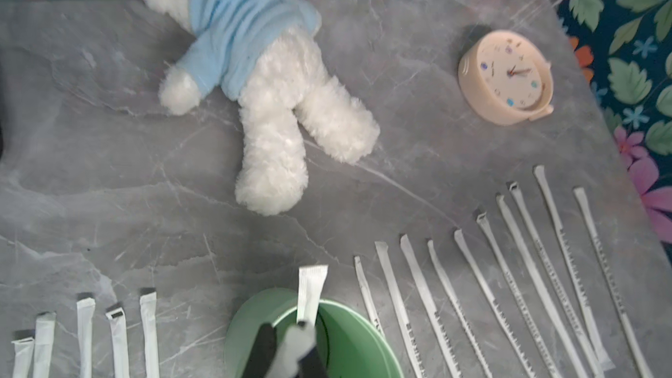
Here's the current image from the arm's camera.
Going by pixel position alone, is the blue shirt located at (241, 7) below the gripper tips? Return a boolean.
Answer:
False.
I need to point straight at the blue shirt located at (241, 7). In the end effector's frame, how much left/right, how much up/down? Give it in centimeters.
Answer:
Move 4.6cm to the left and 6.1cm up.
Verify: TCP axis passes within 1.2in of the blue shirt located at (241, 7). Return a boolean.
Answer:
false
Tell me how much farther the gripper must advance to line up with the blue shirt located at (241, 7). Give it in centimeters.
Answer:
27.8cm ahead.
